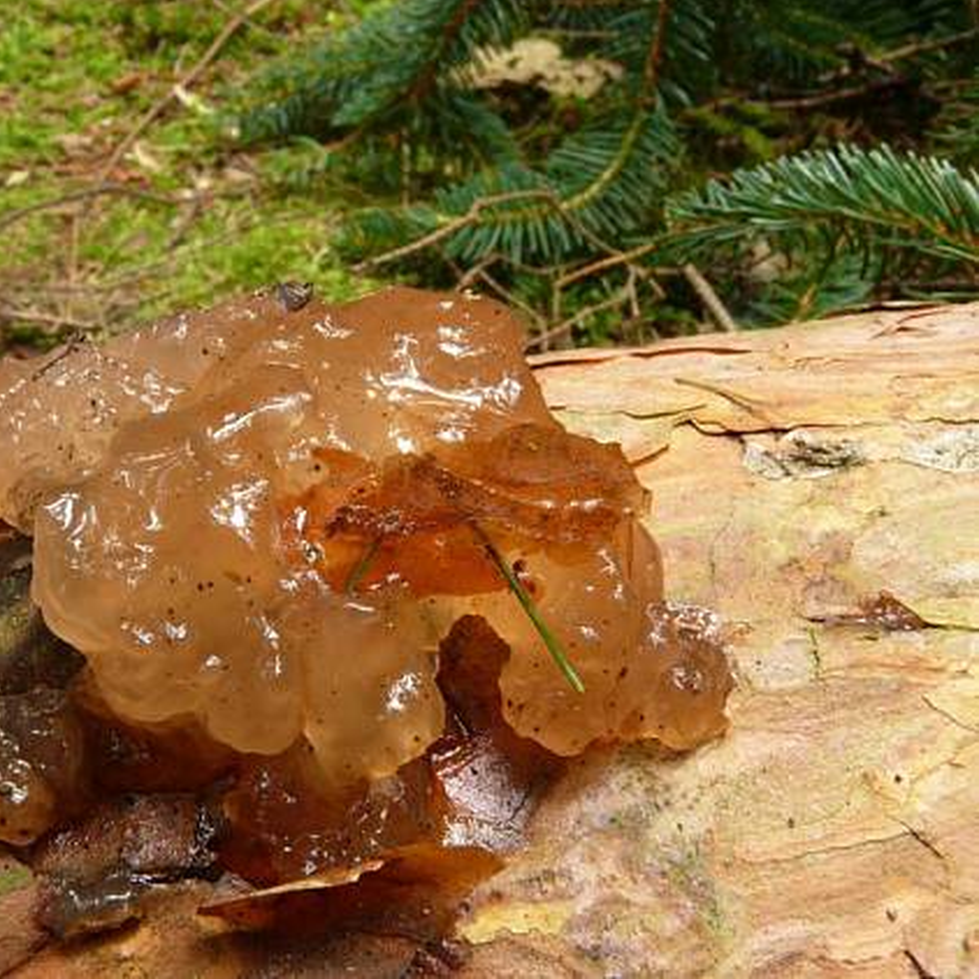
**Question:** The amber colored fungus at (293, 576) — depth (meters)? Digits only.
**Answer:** 0.209

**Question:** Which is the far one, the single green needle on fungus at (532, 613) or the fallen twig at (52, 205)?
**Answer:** fallen twig

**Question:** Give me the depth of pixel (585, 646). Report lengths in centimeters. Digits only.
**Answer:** 21.0

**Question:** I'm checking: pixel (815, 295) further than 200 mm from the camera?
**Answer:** yes

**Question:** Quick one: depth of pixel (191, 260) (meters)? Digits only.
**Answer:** 0.397

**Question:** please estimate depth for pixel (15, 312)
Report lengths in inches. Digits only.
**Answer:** 15.1

